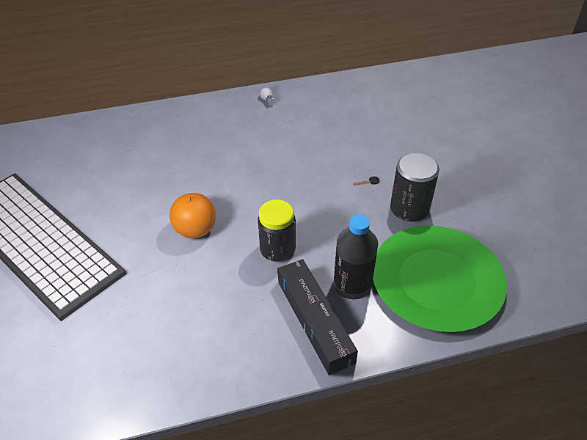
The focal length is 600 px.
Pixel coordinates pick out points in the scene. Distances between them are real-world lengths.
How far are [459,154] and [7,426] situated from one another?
943 mm

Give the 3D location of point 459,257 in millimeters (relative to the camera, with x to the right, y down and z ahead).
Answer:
(289, 66, 1053)

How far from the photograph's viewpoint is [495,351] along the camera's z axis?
95.6cm

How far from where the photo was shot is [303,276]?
98.2 cm

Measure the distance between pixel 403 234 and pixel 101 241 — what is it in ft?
1.773

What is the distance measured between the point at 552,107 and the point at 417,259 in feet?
1.869

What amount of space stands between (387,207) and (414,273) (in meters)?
0.163

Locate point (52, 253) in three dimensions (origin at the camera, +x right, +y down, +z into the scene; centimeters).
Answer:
(-41.9, 5.8, 105.0)

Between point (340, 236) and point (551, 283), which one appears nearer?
point (340, 236)

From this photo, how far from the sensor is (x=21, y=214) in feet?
3.637

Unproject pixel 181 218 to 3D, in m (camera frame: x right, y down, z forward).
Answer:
(-0.192, -0.002, 1.039)

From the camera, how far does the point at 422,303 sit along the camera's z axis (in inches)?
38.89

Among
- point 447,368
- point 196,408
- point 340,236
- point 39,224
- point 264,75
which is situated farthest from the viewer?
point 264,75

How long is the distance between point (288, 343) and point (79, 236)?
1.398 feet

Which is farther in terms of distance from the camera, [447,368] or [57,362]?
[447,368]

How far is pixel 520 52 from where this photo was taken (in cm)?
150.0

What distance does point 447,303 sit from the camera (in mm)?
988

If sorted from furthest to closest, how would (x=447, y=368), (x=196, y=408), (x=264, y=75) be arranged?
(x=264, y=75)
(x=447, y=368)
(x=196, y=408)

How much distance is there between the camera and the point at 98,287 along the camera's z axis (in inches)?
39.39

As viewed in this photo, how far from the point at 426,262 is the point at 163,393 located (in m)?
0.485

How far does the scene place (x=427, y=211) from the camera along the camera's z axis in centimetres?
110.6

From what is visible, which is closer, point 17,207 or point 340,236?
point 340,236

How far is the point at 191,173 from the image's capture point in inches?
47.51
